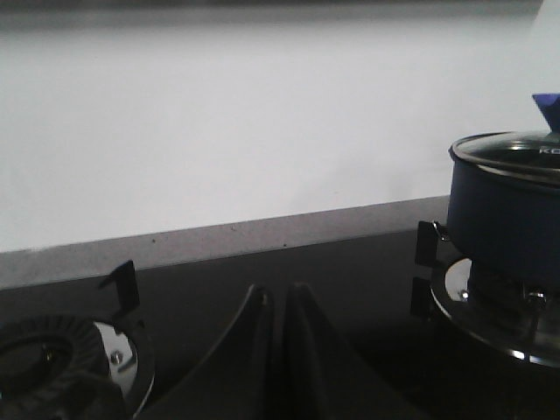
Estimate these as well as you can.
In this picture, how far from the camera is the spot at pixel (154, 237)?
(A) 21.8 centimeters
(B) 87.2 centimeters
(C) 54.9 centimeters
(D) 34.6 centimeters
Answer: C
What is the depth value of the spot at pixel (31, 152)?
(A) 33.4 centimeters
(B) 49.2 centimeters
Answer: B
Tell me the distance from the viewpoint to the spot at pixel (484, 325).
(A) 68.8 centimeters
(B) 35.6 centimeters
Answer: B
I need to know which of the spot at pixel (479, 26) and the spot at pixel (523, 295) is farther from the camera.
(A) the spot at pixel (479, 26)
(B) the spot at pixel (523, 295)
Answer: A
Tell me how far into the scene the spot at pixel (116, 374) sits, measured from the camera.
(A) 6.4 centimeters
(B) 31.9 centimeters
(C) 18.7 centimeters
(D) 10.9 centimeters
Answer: B
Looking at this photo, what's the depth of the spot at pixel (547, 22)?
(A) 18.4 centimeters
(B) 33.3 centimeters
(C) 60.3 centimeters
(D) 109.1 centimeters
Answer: C
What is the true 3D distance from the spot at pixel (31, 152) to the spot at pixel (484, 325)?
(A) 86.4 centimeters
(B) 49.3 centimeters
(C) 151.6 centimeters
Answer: B
